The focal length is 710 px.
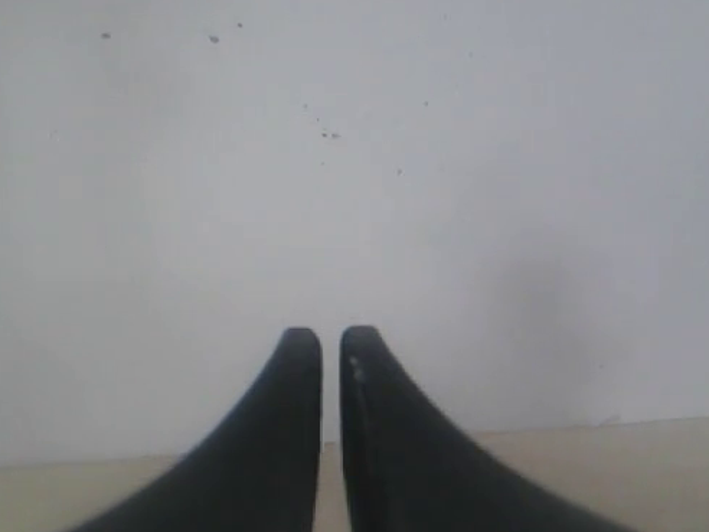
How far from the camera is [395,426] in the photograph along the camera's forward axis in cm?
8.8

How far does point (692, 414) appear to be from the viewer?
0.809m

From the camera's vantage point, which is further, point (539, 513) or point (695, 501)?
point (695, 501)

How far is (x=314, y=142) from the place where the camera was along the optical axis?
67.9 cm

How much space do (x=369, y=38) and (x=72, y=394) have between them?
446 millimetres

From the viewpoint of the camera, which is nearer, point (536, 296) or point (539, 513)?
point (539, 513)

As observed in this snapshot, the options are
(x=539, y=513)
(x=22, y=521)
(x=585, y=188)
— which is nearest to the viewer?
(x=539, y=513)

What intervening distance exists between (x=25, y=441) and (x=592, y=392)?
58.2cm

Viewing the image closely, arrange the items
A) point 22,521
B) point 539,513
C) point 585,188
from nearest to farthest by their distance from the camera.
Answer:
1. point 539,513
2. point 22,521
3. point 585,188

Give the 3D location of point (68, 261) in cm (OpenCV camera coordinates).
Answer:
(-26.9, -0.4, 66.3)

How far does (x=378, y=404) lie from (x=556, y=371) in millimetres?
719

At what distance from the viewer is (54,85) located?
636 mm

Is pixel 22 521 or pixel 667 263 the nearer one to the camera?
pixel 22 521

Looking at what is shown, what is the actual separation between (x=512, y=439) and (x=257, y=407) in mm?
722

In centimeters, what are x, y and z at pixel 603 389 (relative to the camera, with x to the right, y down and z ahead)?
(26.7, 13.2, 78.9)

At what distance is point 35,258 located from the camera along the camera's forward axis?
2.157 feet

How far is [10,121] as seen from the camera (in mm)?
636

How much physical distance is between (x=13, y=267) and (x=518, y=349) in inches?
19.94

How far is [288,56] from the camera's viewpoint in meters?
0.661

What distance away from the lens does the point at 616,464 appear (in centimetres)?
72.3

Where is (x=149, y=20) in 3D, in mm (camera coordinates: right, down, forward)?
(-190, -226, 638)

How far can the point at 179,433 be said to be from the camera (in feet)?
2.360

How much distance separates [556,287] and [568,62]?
0.749 ft
